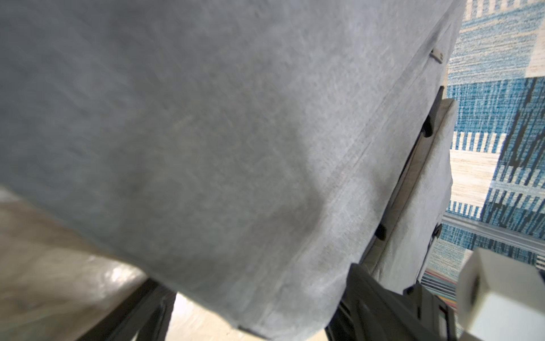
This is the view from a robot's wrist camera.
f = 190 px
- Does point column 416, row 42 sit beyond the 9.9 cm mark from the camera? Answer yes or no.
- yes
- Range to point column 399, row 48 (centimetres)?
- It's about 12.7 cm away.
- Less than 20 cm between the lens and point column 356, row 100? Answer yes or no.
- yes
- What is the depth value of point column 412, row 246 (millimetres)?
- It's 298 mm away.
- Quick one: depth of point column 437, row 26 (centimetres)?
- Estimated at 16.2 cm.
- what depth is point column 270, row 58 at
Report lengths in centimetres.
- 7.6 cm, roughly.
